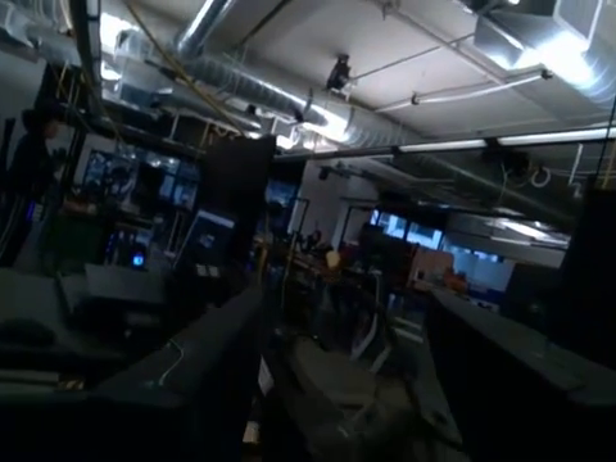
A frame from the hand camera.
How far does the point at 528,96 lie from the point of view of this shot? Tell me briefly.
Estimated at 3.75 meters.
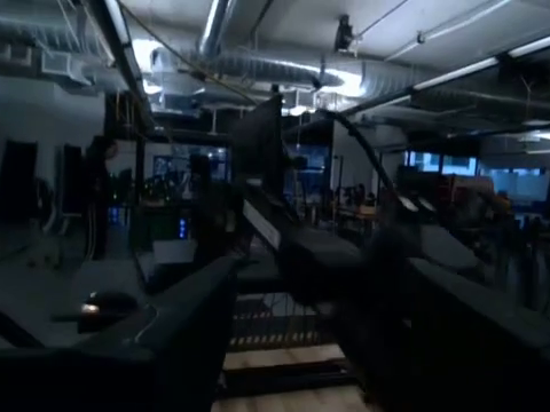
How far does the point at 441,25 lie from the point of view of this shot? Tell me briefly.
Estimated at 3.81 meters.
